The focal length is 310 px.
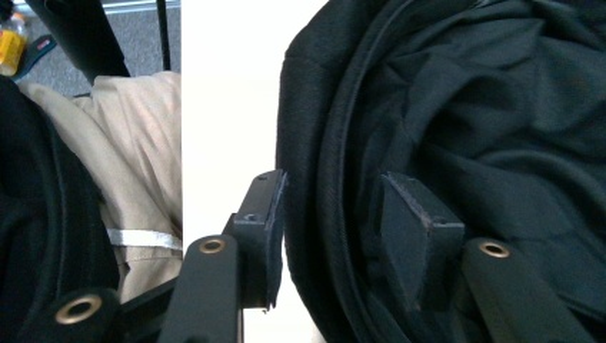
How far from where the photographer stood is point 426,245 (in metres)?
0.068

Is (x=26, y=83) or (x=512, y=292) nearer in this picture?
(x=512, y=292)

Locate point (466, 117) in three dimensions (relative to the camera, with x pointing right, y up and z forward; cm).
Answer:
(7.2, 2.4, 13.4)

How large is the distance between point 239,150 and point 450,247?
0.123 metres

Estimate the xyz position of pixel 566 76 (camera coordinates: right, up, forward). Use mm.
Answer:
(123, 44, 143)

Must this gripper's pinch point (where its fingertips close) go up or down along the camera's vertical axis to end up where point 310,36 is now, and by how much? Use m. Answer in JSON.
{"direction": "up", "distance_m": 0.061}

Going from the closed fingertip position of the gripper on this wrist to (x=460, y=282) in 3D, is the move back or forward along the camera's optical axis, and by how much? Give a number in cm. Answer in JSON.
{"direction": "back", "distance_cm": 4.7}

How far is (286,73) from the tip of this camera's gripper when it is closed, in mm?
51

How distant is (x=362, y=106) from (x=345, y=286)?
3.05 inches

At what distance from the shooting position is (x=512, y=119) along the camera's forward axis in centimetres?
13.1

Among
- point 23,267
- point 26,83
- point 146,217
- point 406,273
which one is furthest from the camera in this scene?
point 26,83

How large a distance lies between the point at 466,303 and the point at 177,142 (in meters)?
0.267

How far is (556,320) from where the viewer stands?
4.7 centimetres

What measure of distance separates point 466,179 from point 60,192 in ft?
0.806

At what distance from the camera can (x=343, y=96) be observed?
10.8 centimetres

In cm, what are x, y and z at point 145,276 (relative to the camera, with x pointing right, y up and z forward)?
(-12.1, -8.1, 23.8)

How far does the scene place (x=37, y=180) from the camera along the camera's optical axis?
0.683 feet

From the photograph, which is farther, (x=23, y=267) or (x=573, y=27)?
(x=23, y=267)

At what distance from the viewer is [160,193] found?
0.893 ft

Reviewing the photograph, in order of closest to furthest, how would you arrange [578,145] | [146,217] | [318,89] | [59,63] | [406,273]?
[406,273] < [318,89] < [578,145] < [146,217] < [59,63]

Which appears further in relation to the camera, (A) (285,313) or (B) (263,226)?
(A) (285,313)

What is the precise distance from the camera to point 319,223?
0.103m

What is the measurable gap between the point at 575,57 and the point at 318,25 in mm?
123

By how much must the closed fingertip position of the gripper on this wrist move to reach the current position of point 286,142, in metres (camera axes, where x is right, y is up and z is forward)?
(-0.015, 0.019, 0.004)

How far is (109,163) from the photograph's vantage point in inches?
9.90

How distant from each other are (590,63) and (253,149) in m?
0.167

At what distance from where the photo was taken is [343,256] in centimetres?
9.7
